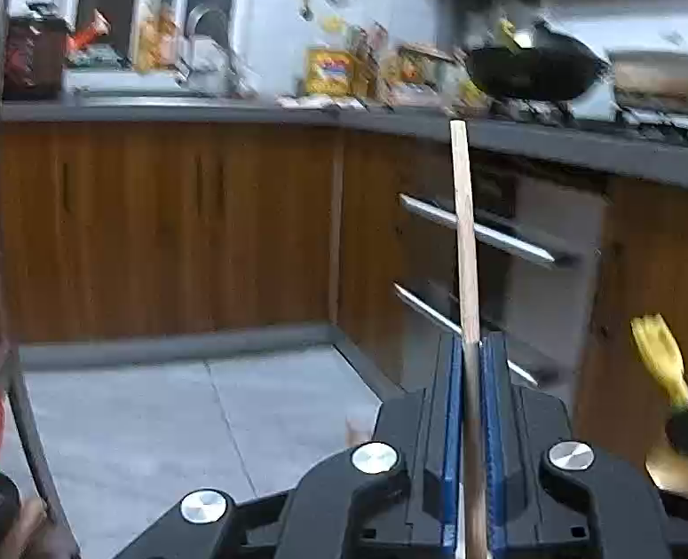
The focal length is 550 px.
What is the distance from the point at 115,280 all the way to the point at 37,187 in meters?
0.355

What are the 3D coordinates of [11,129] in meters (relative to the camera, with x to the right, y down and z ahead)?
(-0.948, -0.368, 1.274)

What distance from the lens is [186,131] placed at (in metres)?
1.467

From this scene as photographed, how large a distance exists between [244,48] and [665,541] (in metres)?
2.156

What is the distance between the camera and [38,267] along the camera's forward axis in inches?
55.91

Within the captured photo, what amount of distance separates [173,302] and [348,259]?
0.554 m

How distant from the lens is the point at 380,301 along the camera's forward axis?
4.802 ft

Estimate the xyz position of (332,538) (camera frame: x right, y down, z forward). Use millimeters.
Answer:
(-3, 34, 67)

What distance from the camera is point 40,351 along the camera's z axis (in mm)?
1495

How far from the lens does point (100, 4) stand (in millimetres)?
1801

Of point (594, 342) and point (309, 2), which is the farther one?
point (309, 2)

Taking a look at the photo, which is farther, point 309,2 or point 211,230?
point 309,2

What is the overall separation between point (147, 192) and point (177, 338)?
0.451 m

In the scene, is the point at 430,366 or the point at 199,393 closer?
the point at 430,366

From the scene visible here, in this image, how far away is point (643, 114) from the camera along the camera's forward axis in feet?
2.969

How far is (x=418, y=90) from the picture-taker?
1769 mm

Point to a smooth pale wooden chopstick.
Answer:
[463,223]

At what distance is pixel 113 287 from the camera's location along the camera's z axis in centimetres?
152.3
